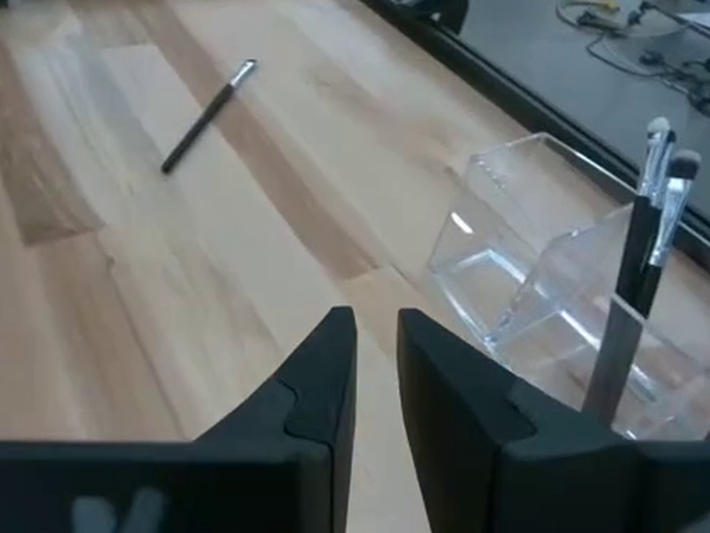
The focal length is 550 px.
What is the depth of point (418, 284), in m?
0.30
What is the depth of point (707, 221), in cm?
35.0
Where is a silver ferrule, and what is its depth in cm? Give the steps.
Pixel: (678, 185)
Opposite edges: (654, 263), (680, 179)
Size in the image = √((680 − 654)² + (263 − 179)²) = 88 px
Physical size ≈ 3.7 cm
Distance from the camera = focal length × physical size ÷ size in the image = 550 × 3.7 ÷ 88 = 23.1 cm
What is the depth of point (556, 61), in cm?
251.0
